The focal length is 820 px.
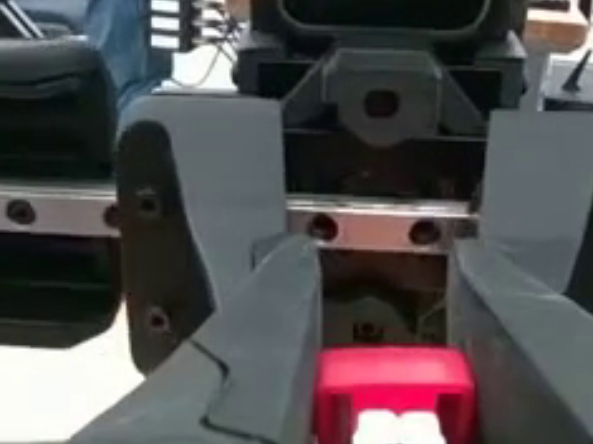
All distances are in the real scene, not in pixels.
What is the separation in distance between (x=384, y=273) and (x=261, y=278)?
6.6 cm

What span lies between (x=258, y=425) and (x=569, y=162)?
96mm

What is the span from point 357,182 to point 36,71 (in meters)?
0.063

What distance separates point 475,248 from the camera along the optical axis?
4.08 inches

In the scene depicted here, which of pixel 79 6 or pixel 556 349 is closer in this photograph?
pixel 556 349

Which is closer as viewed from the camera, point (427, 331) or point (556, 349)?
point (556, 349)

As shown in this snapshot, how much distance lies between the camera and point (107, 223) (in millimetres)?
162

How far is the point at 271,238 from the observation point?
5.43 inches

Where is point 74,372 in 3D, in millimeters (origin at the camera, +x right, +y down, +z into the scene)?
(-130, 87, 494)

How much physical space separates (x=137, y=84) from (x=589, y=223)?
191.6 centimetres

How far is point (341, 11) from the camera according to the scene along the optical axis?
0.557 feet

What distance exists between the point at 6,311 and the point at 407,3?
4.09 inches

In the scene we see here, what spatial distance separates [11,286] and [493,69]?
109mm

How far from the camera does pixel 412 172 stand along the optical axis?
0.521ft

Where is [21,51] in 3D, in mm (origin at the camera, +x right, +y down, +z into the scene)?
(-51, -32, 150)

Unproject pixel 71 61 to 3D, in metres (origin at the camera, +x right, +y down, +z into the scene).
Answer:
(-0.042, -0.030, 0.150)

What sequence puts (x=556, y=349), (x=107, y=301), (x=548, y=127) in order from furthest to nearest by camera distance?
(x=107, y=301) → (x=548, y=127) → (x=556, y=349)

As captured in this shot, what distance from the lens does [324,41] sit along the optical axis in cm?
17.2

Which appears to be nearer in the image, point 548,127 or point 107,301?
point 548,127

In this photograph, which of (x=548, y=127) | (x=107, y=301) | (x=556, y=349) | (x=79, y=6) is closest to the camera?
(x=556, y=349)

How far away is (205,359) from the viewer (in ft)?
0.240

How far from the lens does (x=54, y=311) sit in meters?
0.172

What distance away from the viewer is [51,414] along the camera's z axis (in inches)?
18.12
